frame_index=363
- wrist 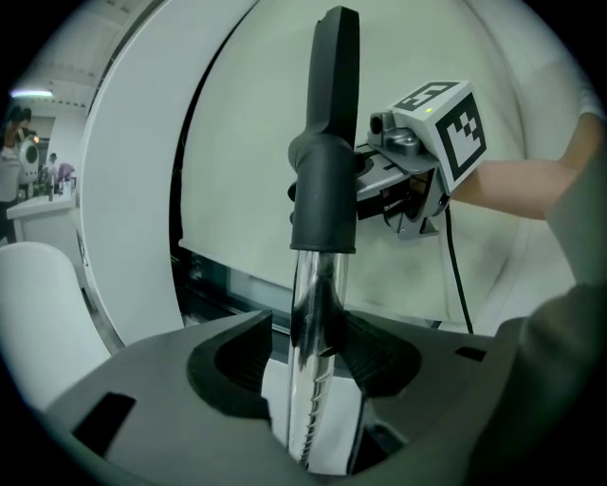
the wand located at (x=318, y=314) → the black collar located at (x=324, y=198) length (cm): 6
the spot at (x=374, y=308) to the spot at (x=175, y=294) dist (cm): 53
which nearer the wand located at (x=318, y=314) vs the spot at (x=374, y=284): wand located at (x=318, y=314)
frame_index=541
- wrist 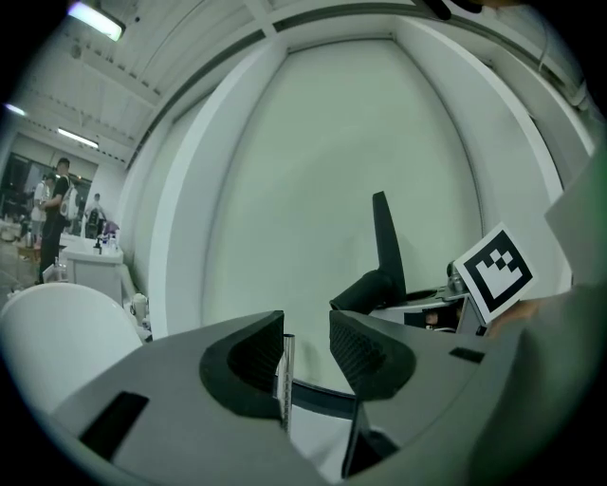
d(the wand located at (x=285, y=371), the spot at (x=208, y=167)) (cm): 63
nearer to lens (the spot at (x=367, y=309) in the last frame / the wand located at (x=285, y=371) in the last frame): spot at (x=367, y=309) in the last frame
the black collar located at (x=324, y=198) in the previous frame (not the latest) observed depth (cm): 7
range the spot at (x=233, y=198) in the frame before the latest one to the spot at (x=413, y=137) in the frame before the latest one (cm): 27
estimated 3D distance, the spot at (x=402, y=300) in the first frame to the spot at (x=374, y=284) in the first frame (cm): 7
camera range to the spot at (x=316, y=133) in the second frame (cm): 43
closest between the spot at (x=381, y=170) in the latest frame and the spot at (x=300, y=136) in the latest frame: spot at (x=381, y=170) in the latest frame
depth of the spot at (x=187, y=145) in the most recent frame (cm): 39
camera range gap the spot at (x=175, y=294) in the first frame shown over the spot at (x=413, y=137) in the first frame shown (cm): 26
